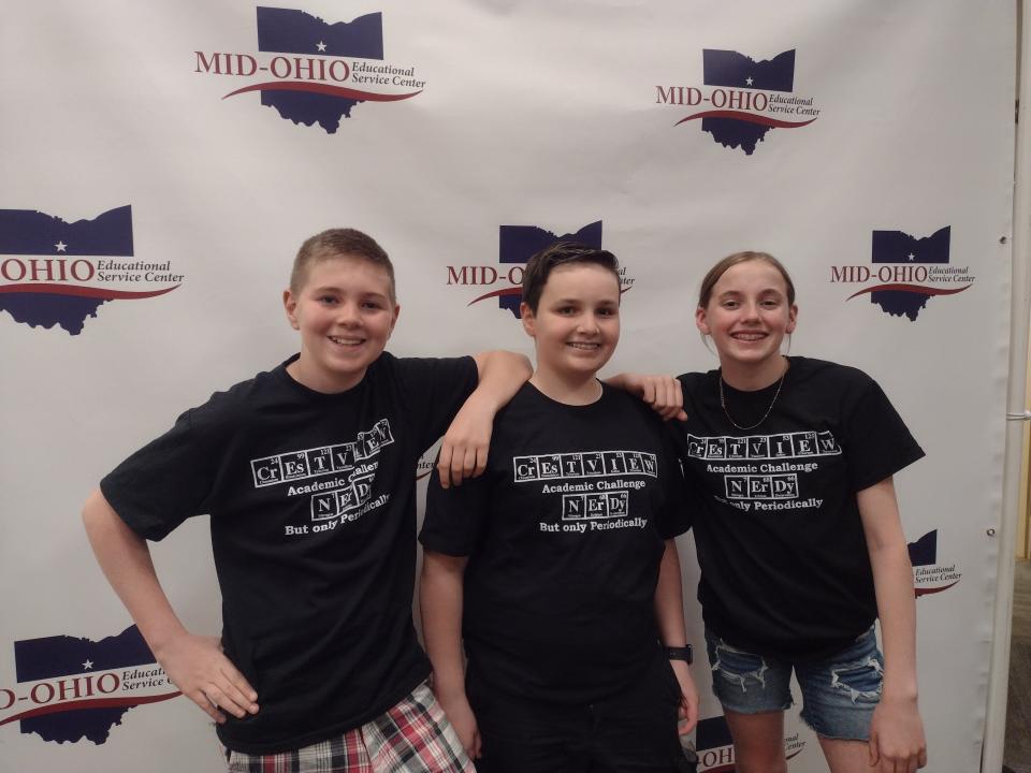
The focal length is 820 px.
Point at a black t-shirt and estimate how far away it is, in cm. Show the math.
Pixel: (304, 534)
Edge pixels: (288, 363), (304, 743)
Span in the image = √((304 - 288)² + (743 - 363)²) = 380 px
Actual span ≈ 52.2 cm
Depth = focal length · actual span / span in the image = 820 · 52.2 / 380 = 112.6 cm
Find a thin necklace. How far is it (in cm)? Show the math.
Pixel: (764, 416)
Edge pixels: (723, 413), (780, 393)
Span in the image = √((780 - 723)² + (413 - 393)²) = 60 px
Actual span ≈ 9.4 cm
Depth = focal length · actual span / span in the image = 820 · 9.4 / 60 = 128.5 cm
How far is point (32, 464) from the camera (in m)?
1.309
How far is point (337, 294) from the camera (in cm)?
114.1
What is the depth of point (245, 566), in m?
1.128
